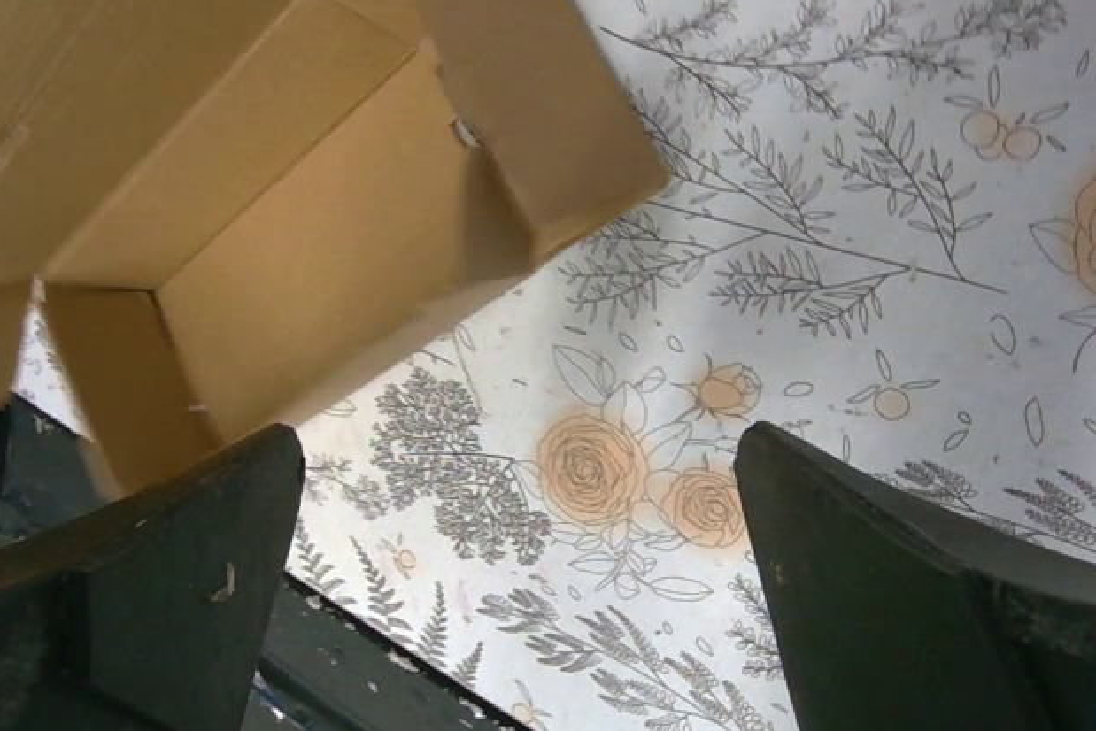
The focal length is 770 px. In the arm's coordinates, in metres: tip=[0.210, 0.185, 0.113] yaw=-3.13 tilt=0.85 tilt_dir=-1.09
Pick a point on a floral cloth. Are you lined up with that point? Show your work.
Floral cloth: pixel (935, 273)
Where the gripper would land if lowered vertically: (676, 358)
Error right in the image ≈ 0.071 m
Error up in the image ≈ 0.028 m
Image right, in the arm's axes = (cos(yaw), sin(yaw)) = (cos(-3.13), sin(-3.13)) = (-1.000, -0.012)
Image up, in the arm's axes = (-sin(yaw), cos(yaw)) = (0.012, -1.000)
Move = error right * image right + error up * image up = 0.071 * (-1.000, -0.012) + 0.028 * (0.012, -1.000) = (-0.071, -0.029) m
Target = tip + move = (0.210, 0.185) + (-0.071, -0.029) = (0.139, 0.156) m
Distance to move = sqrt((-0.071)^2 + (-0.029)^2) = 0.077 m
Lined up (within 0.02 m)? 0.077 >= 0.02, so no
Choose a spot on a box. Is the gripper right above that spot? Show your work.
Box: pixel (278, 167)
Where the gripper would land if lowered vertically: (676, 358)
Error right in the image ≈ -0.150 m
Error up in the image ≈ 0.065 m
Image right, in the arm's axes = (cos(yaw), sin(yaw)) = (cos(-3.13), sin(-3.13)) = (-1.000, -0.012)
Image up, in the arm's axes = (-sin(yaw), cos(yaw)) = (0.012, -1.000)
Move = error right * image right + error up * image up = -0.150 * (-1.000, -0.012) + 0.065 * (0.012, -1.000) = (0.151, -0.063) m
Target = tip + move = (0.210, 0.185) + (0.151, -0.063) = (0.361, 0.122) m
Distance to move = sqrt(0.151^2 + (-0.063)^2) = 0.164 m
Lined up (within 0.02 m)? 0.164 >= 0.02, so no
